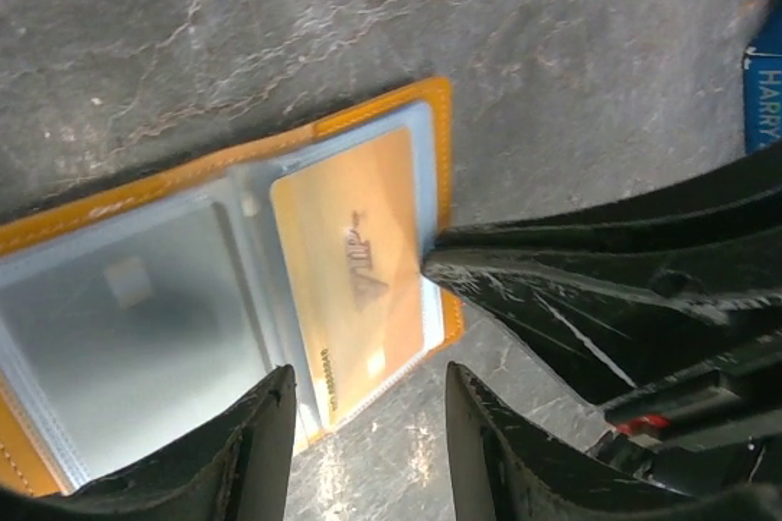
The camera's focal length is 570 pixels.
The arm's lateral step to align the jaws with the gold credit card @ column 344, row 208 is 8 mm to the left.
Centering the tool tip on the card holder @ column 84, row 331 calls for a sideways translation of 66 mm to the left.
Looking down the gripper's axis, the fingertips are behind the gold credit card by 52 mm.
